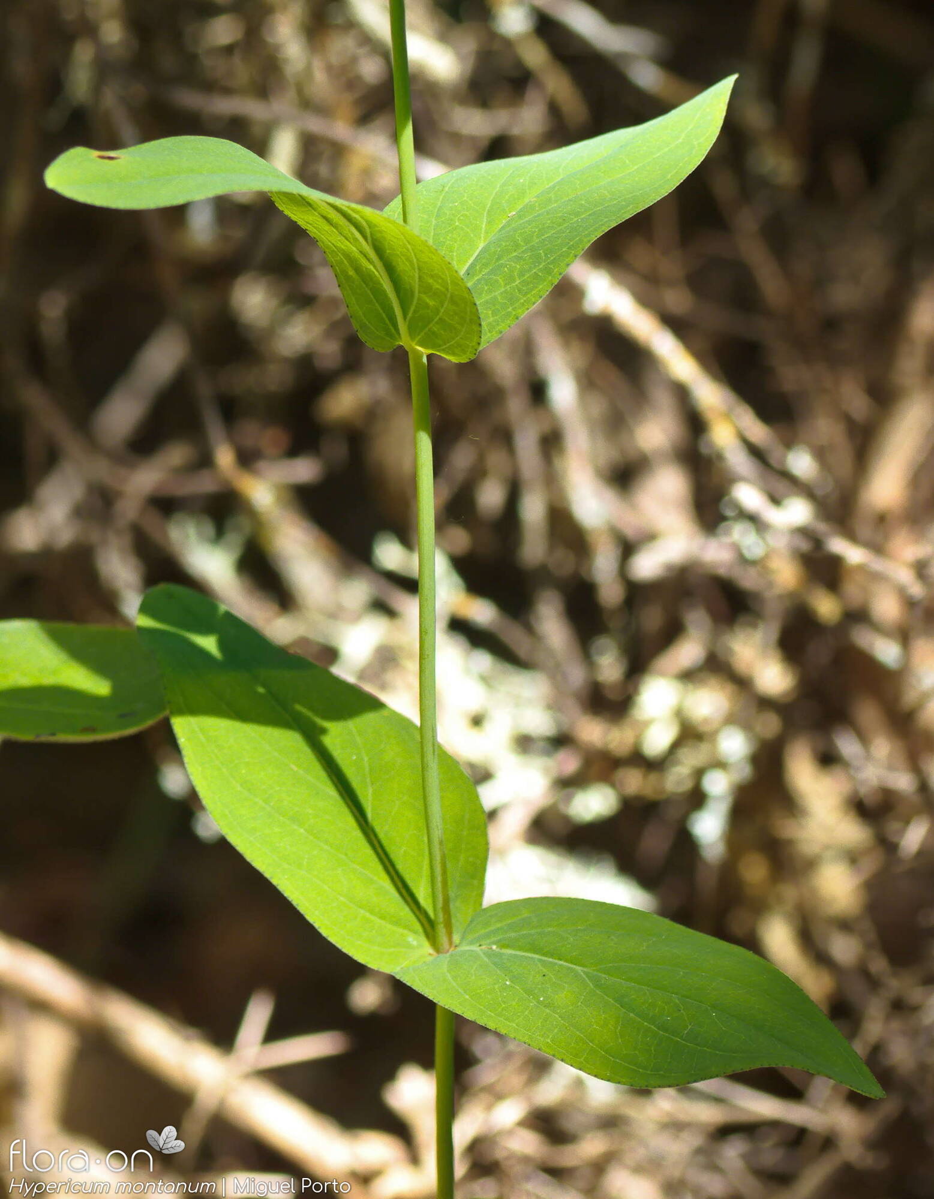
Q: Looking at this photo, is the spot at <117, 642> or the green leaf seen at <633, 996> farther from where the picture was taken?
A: the spot at <117, 642>
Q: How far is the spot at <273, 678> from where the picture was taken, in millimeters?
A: roughly 176 mm
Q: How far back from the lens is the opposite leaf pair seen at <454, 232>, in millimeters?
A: roughly 162 mm
